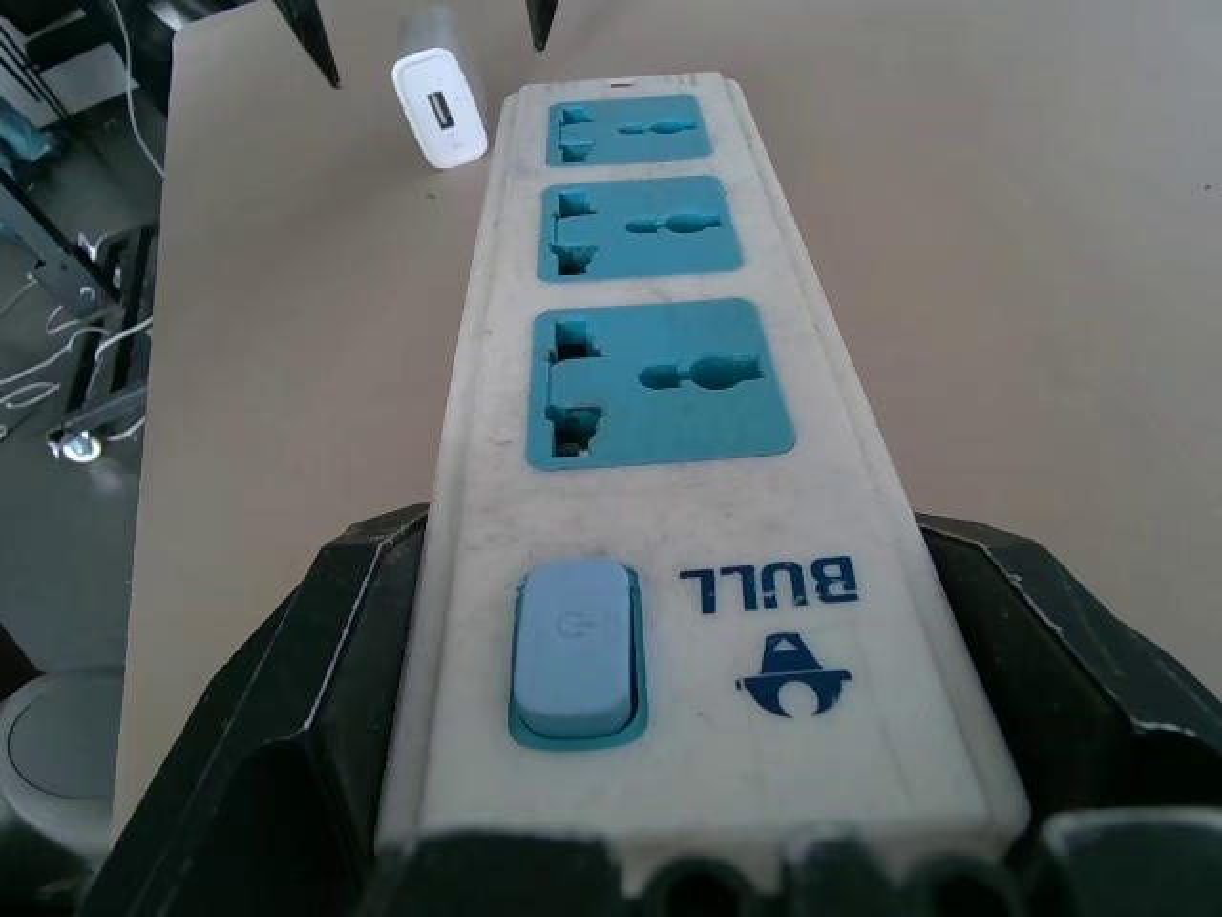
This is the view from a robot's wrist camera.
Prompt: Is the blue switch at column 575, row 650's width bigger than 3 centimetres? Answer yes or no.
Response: no

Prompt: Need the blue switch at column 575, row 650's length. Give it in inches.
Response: 0.7

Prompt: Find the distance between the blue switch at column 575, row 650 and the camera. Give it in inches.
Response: 2.7

